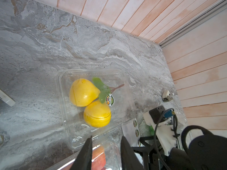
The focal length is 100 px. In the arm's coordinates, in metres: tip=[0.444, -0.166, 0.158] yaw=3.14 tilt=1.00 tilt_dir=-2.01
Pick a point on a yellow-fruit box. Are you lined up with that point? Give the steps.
Yellow-fruit box: pixel (119, 88)
Spot straight below the gripper: (69, 135)
Gap right in the picture: about 0.146 m
Gap up in the picture: about 0.132 m
Picture right, in the arm's axes = (cos(yaw), sin(yaw)) = (cos(3.14), sin(3.14)) = (-1.000, 0.002)
Picture up, in the arm's axes = (-sin(yaw), cos(yaw)) = (-0.002, -1.000)
Move = gap right * picture right + gap up * picture up = 0.146 * (-1.000, 0.002) + 0.132 * (-0.002, -1.000) = (-0.146, -0.132) m
New position = tip + move = (0.444, -0.166) + (-0.146, -0.132) = (0.298, -0.298) m
Distance to move = sqrt((-0.146)^2 + (-0.132)^2) = 0.197 m
Lined up (within 0.02 m)? 0.197 >= 0.02, so no
